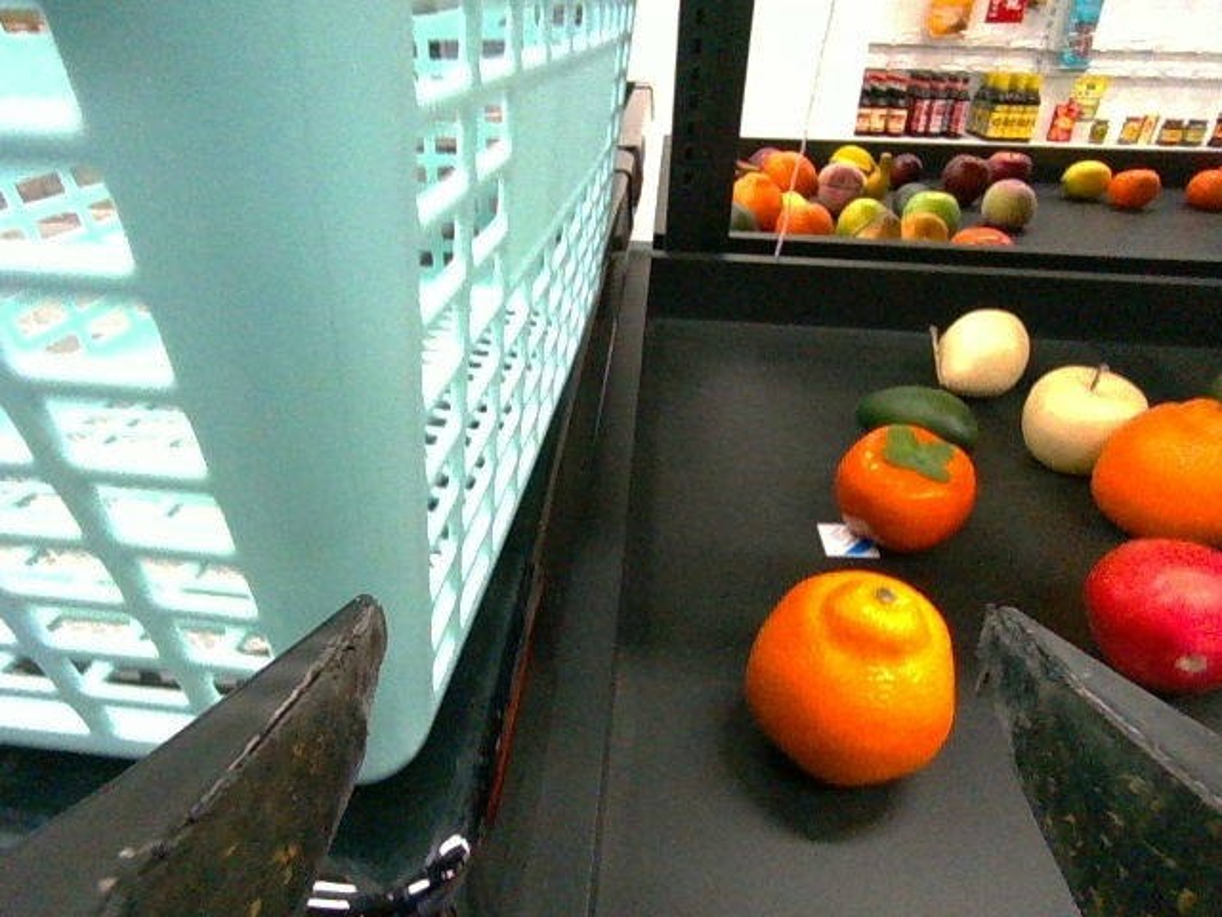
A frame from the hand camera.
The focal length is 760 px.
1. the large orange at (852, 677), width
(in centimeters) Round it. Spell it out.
Nine centimetres
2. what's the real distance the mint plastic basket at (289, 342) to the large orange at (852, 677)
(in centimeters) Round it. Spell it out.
Twenty-six centimetres
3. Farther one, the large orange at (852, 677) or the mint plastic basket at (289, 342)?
The large orange
